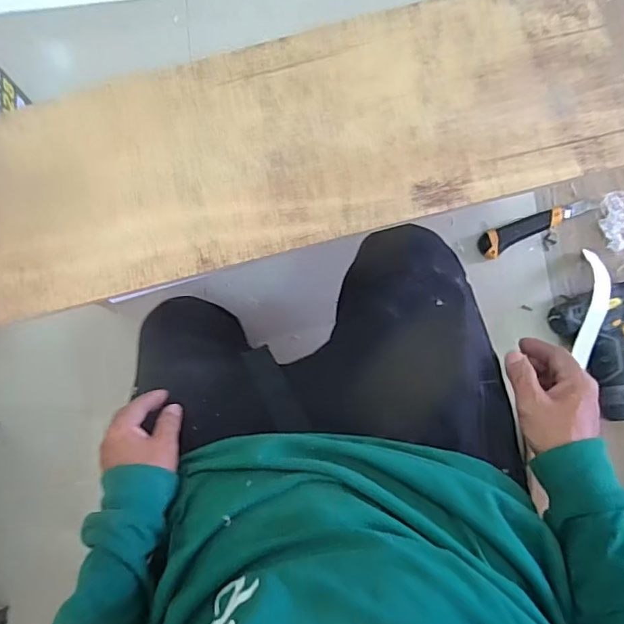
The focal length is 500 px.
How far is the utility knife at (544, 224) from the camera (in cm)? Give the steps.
Opposite edges: (480, 255), (594, 202)
Actual size across the view ≈ 19.6 cm
Size in the image = √((594 − 480)² + (255 − 202)²) = 126 px
Depth = focal length × actual size ÷ size in the image = 500 × 19.6 ÷ 126 = 77.8 cm
